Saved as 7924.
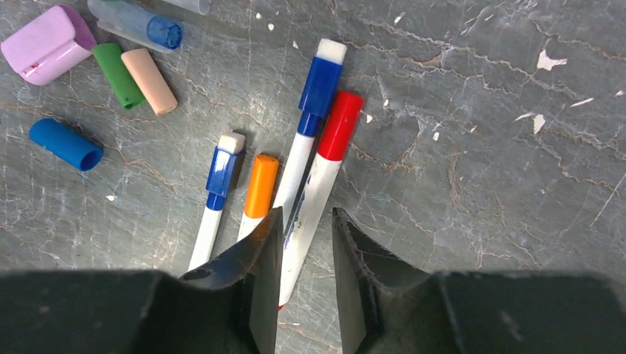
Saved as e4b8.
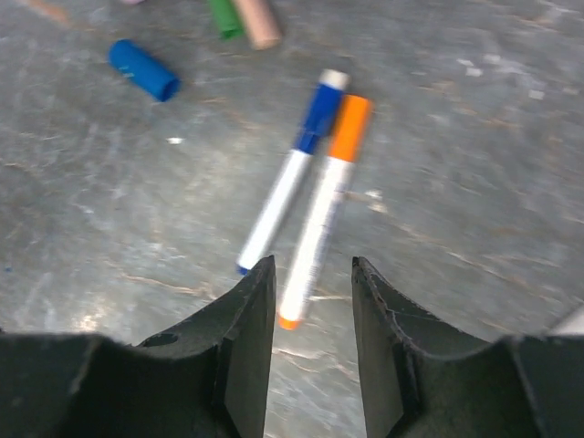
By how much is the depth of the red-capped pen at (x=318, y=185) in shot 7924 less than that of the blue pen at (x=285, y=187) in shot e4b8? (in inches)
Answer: 2
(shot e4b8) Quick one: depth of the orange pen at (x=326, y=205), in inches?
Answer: 8
